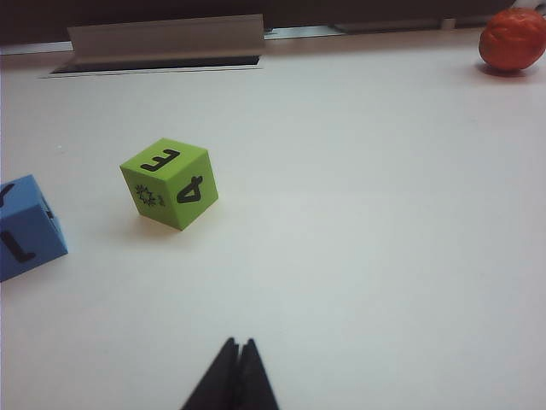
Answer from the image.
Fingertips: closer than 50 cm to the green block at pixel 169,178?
yes
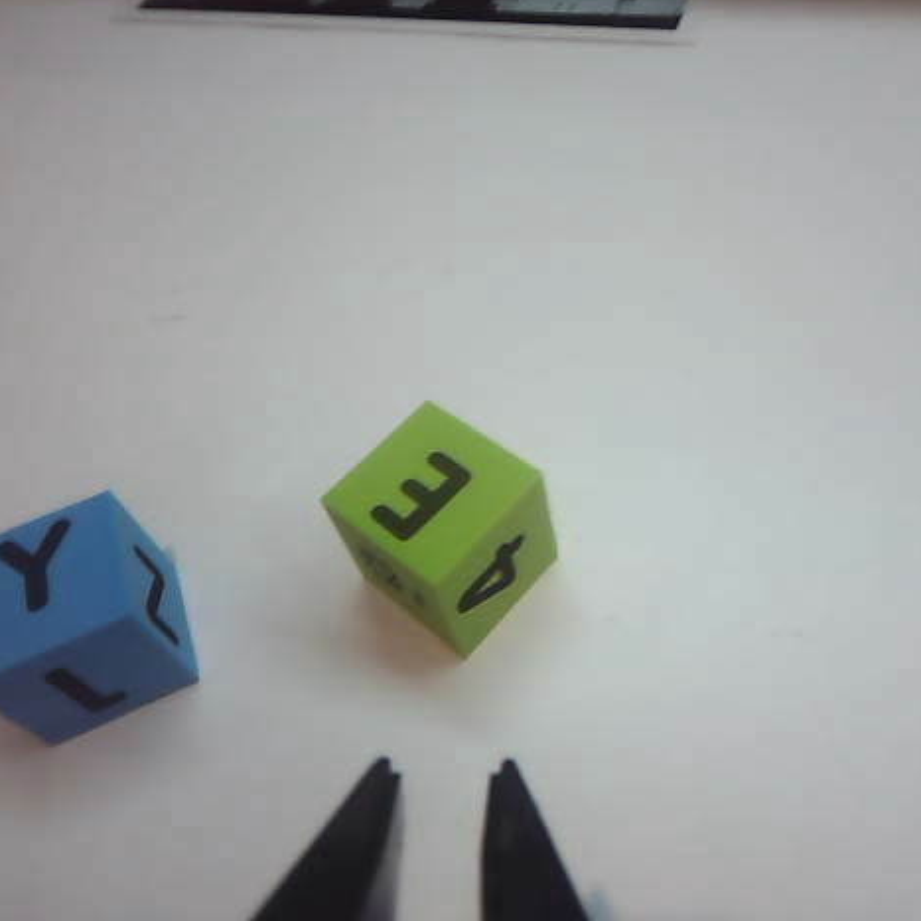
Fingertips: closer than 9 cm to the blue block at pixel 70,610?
no
